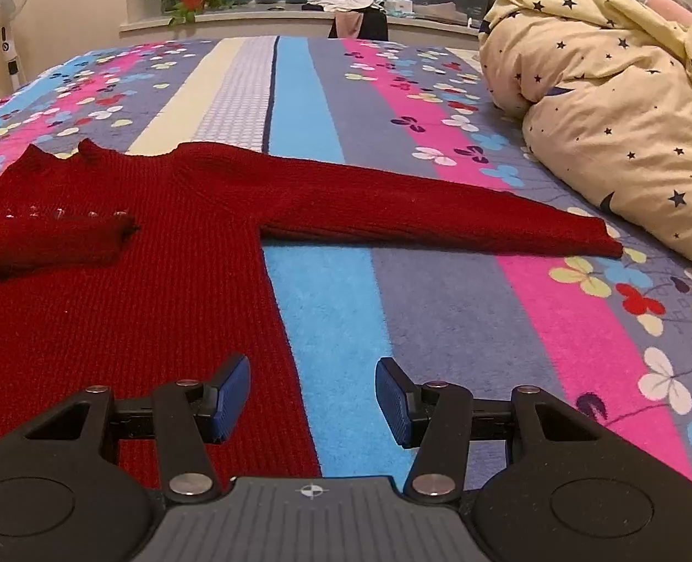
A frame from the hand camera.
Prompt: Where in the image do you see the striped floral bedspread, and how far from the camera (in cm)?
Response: x=428, y=285, 34 centimeters

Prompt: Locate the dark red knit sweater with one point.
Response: x=108, y=285

